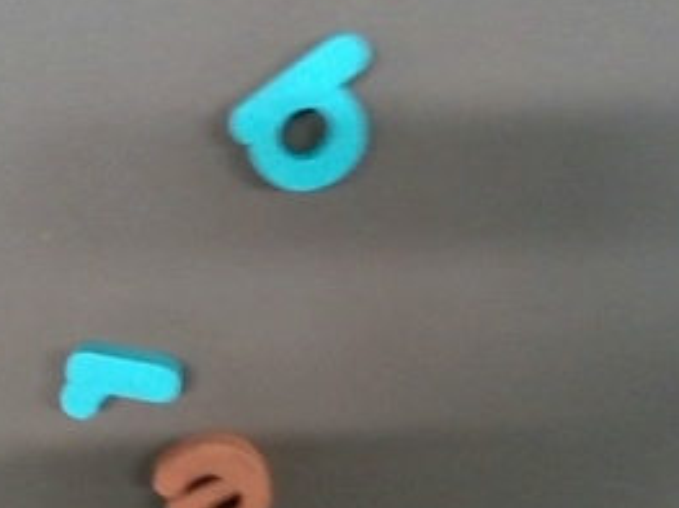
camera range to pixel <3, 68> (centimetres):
20.8
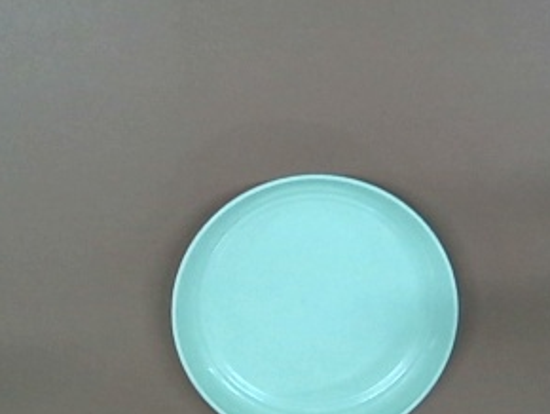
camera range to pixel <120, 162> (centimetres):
51.6
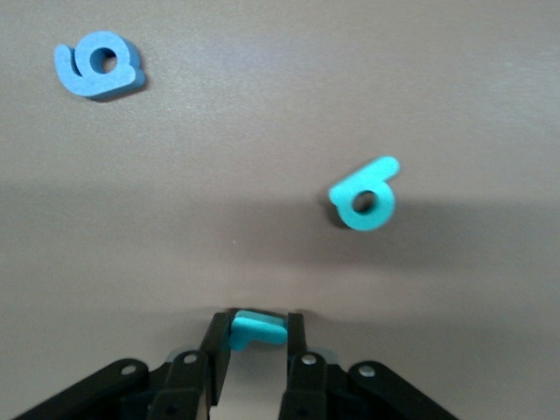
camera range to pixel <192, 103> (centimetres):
15.0
